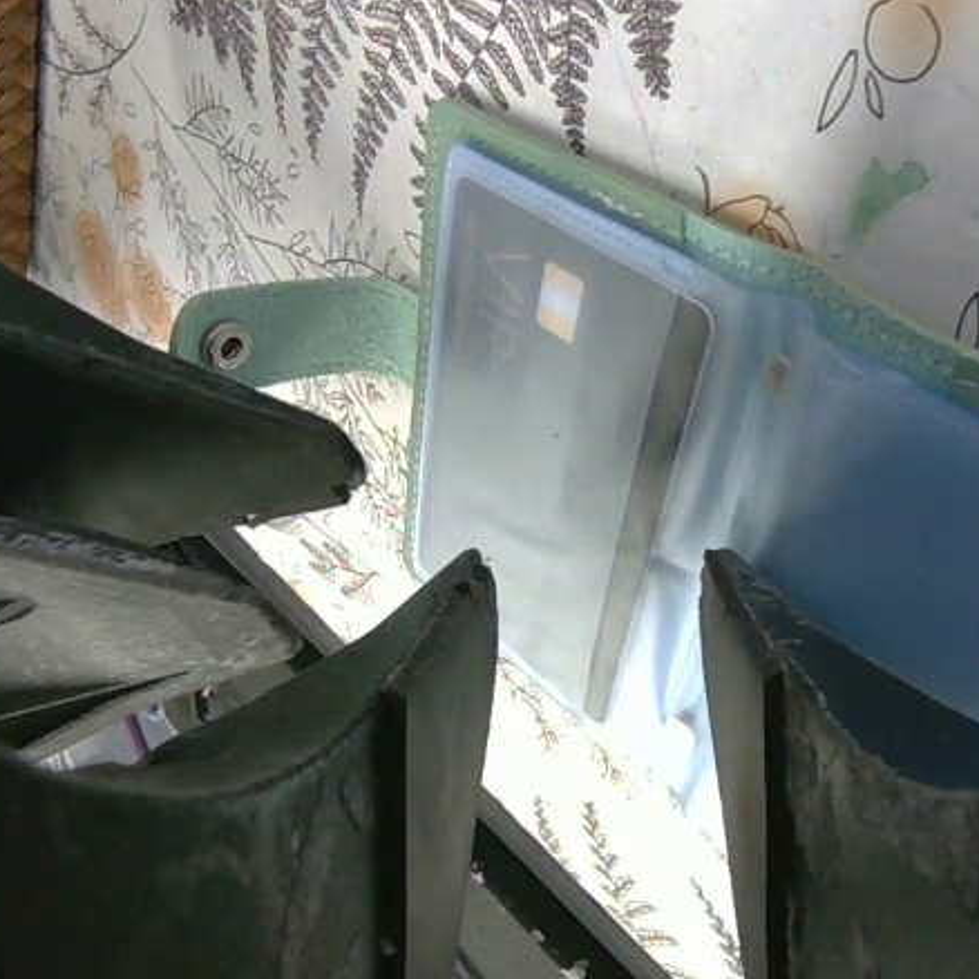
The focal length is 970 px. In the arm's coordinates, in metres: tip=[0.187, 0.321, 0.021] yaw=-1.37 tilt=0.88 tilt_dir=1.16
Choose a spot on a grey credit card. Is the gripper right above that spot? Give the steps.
Grey credit card: at (564, 336)
Spot straight below the gripper: (644, 548)
Gap right in the image ≈ -0.019 m
Gap up in the image ≈ 0.031 m
Image right, in the arm's axes = (cos(yaw), sin(yaw)) = (cos(-1.37), sin(-1.37)) = (0.199, -0.980)
Image up, in the arm's axes = (-sin(yaw), cos(yaw)) = (0.980, 0.199)
Move = gap right × image right + gap up × image up = -0.019 × (0.199, -0.980) + 0.031 × (0.980, 0.199) = (0.027, 0.025) m
New position = tip + move = (0.187, 0.321) + (0.027, 0.025) = (0.214, 0.346) m
Length of the move = √(0.027² + 0.025²) = 0.037 m
Lined up (within 0.02 m)? 0.037 ≥ 0.02, so no
